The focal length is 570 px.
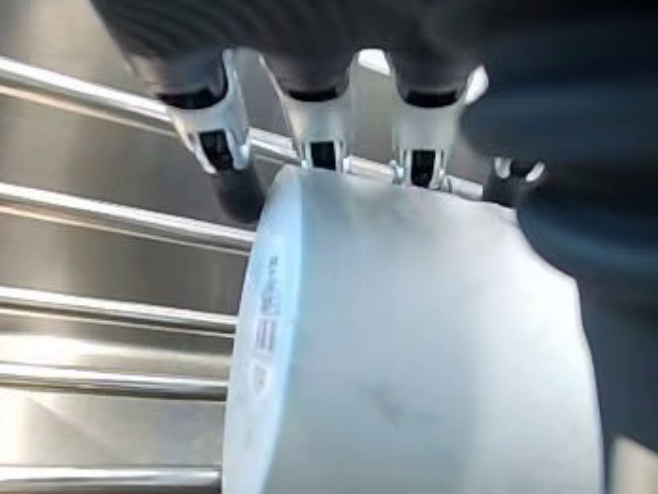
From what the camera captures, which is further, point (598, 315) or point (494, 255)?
point (494, 255)

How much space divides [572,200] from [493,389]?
0.174ft

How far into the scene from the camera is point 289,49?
0.093 m

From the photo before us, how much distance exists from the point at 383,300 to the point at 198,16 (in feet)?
0.168

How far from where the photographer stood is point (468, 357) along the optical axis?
97 mm

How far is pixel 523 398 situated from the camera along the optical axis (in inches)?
3.83

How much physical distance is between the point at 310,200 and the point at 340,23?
0.034m

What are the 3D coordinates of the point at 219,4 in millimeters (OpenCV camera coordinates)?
(-14, -33, 84)

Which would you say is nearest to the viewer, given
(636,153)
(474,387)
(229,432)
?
(636,153)

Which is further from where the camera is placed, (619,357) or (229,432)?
(229,432)

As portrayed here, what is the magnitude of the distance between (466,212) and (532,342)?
0.029 metres

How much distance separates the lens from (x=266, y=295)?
0.397 ft

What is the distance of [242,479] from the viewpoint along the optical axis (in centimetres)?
11.3

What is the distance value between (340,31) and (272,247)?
5.0 centimetres

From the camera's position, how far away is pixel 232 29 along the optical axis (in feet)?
0.294

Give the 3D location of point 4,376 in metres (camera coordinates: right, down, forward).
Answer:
(-0.088, 0.036, 0.168)

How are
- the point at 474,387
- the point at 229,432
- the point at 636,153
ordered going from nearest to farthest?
the point at 636,153
the point at 474,387
the point at 229,432

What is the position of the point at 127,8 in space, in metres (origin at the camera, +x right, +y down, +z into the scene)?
(-0.028, -0.033, 0.089)

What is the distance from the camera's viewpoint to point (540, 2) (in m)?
0.049

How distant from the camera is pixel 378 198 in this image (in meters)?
0.112

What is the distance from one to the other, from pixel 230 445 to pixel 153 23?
0.089 m

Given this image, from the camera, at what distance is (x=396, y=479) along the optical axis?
0.098 m

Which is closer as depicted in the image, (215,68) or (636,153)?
(636,153)
